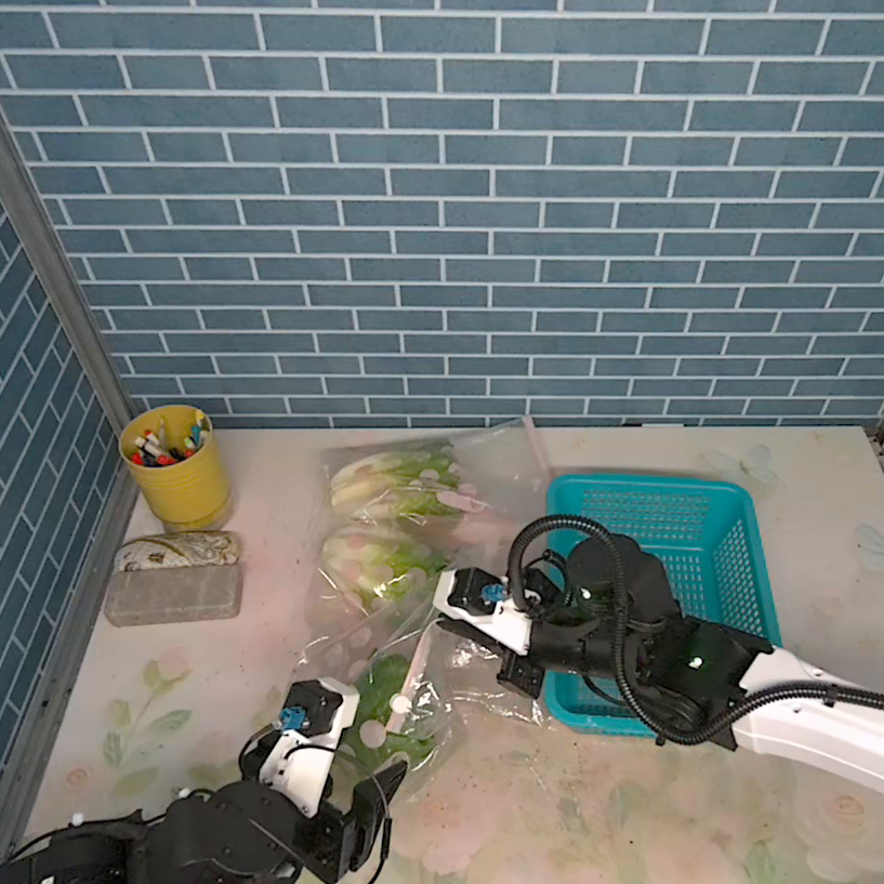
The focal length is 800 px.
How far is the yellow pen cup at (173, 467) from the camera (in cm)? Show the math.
Edge pixels: (158, 402), (188, 532)
Physical size ≈ 17.6 cm
Size in pixels = √((188 - 158)² + (532 - 402)²) = 133 px
Depth = focal length × physical size / size in pixels = 800 × 17.6 / 133 = 105.9 cm
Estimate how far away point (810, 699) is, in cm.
52.7
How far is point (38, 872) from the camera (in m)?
0.479
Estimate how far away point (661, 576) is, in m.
0.584
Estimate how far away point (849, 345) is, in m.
1.152
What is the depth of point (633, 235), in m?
1.011
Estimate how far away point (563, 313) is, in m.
1.118
